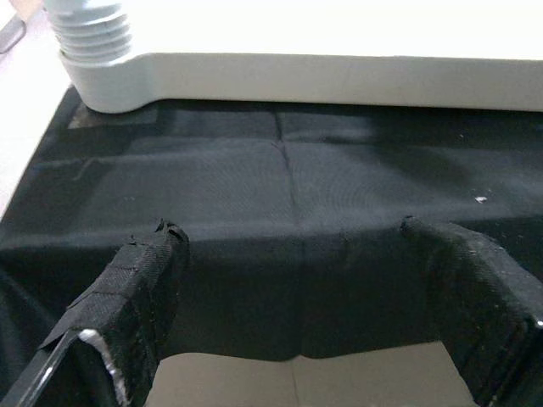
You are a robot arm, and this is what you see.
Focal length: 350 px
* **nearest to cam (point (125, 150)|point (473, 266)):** point (473, 266)
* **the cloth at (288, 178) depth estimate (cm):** 22.0
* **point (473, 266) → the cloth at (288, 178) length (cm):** 15.3
